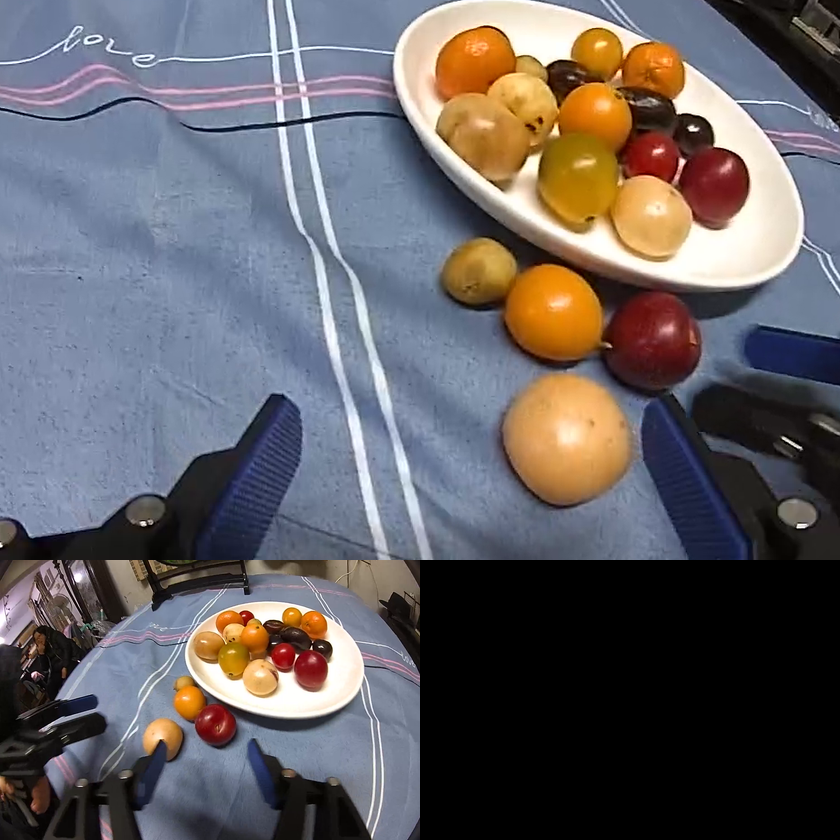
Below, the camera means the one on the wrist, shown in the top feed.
Of the two, the small yellowish fruit @ <480, 271> and the tan round fruit @ <567, 437>, which one is farther back? the small yellowish fruit
What would you say the width of the small yellowish fruit @ <480, 271> is? approx. 27mm
What's the spatial distance between the tan round fruit @ <567, 437> and the small yellowish fruit @ <480, 271>? approx. 74mm
